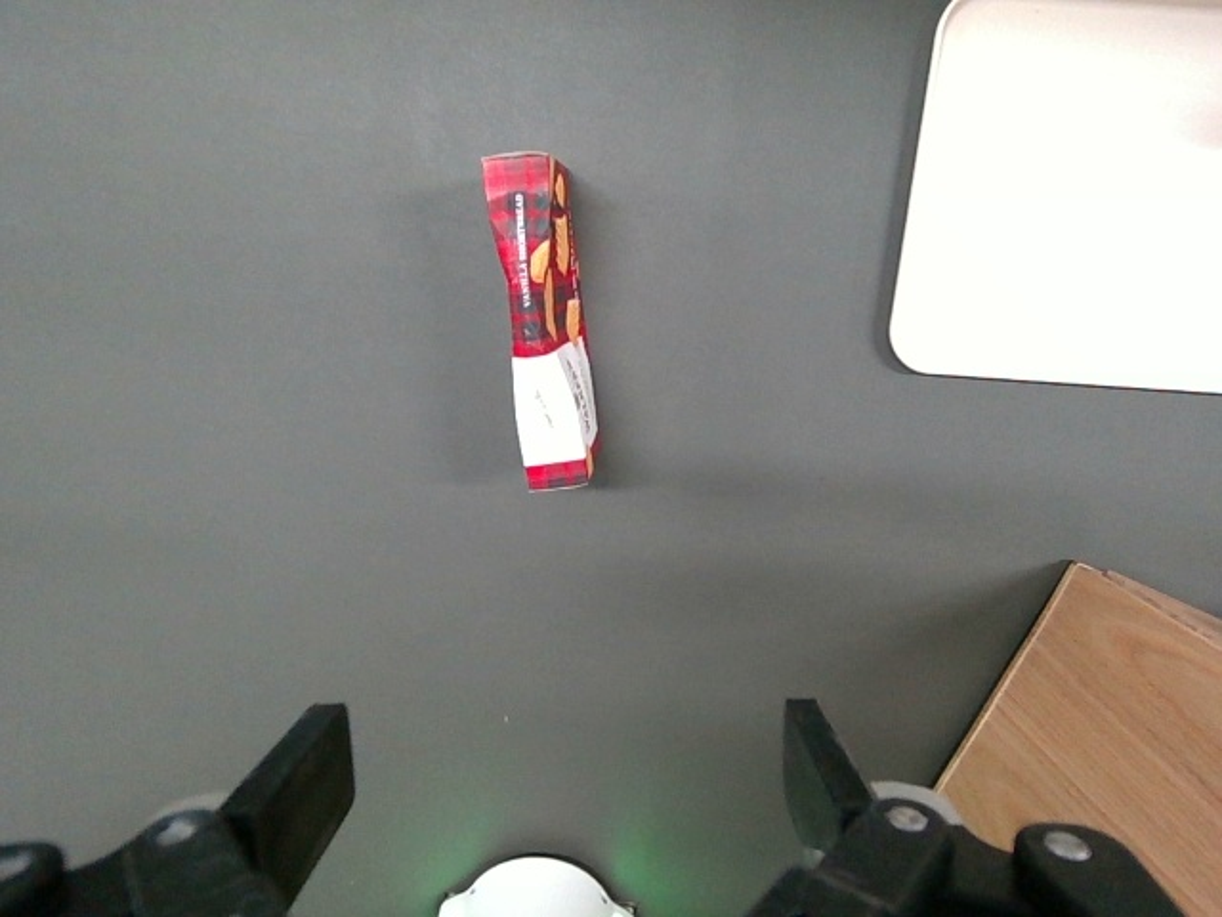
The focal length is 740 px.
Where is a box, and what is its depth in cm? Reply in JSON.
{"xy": [527, 186], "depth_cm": 45.2}
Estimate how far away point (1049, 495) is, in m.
0.599
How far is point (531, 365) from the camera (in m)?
0.469
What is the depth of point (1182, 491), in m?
0.597
